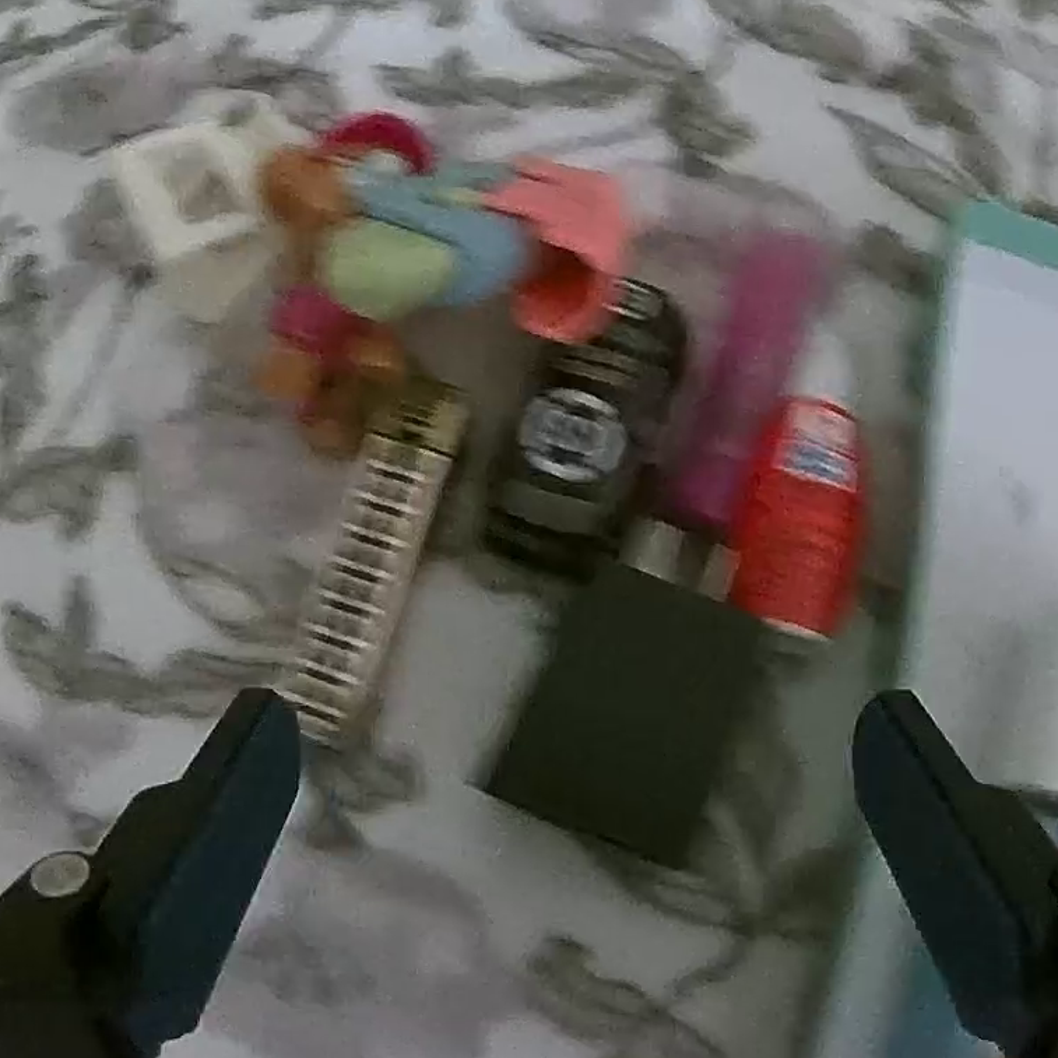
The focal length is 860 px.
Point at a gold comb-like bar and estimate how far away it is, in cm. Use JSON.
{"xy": [380, 579], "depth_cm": 17.0}
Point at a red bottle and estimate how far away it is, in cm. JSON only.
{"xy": [807, 516], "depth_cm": 17.5}
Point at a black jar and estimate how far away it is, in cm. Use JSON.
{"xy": [583, 439], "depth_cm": 17.3}
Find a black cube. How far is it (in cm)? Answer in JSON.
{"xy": [646, 719], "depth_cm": 15.3}
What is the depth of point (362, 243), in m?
0.154
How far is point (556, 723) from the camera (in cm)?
15.1
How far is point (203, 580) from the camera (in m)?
0.189
